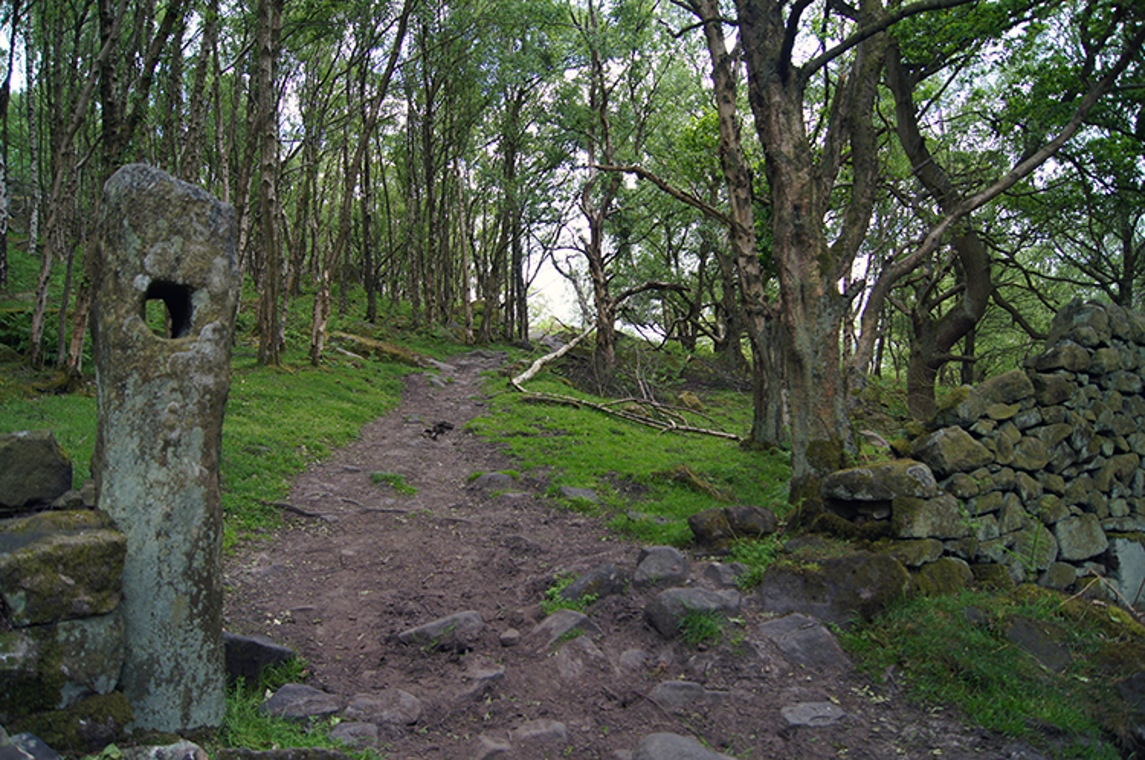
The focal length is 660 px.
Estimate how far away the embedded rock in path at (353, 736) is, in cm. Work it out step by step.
Edge pixels: (329, 734), (378, 734)
Actual span ~ 30.6 cm
Span in pixels = 378 - 329 = 49 px
Distance from the camera = focal length * actual span / span in pixels = 660 * 30.6 / 49 = 412.2 cm
